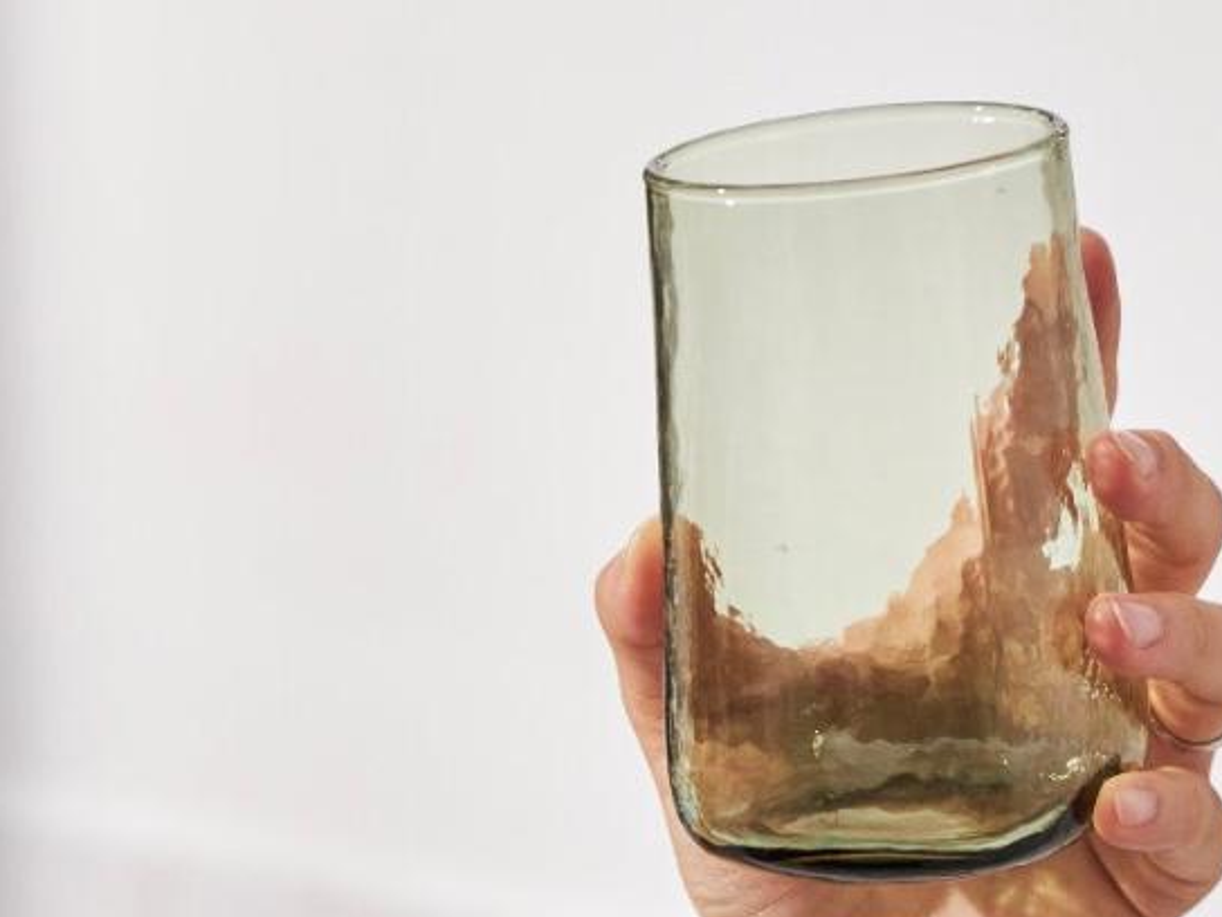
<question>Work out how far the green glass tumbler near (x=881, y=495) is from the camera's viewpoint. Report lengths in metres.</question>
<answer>It's roughly 0.734 m from the lens.</answer>
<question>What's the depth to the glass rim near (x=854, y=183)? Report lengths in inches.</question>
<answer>Close to 28.6 in.</answer>
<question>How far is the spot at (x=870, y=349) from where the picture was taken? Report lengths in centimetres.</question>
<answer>The spot at (x=870, y=349) sits about 73.1 cm away.</answer>
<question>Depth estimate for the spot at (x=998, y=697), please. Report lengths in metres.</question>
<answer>Roughly 0.733 m.</answer>
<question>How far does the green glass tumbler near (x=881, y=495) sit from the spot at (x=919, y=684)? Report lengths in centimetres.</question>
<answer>Close to 3.1 cm.</answer>
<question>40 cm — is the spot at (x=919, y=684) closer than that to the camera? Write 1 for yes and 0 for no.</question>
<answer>0</answer>
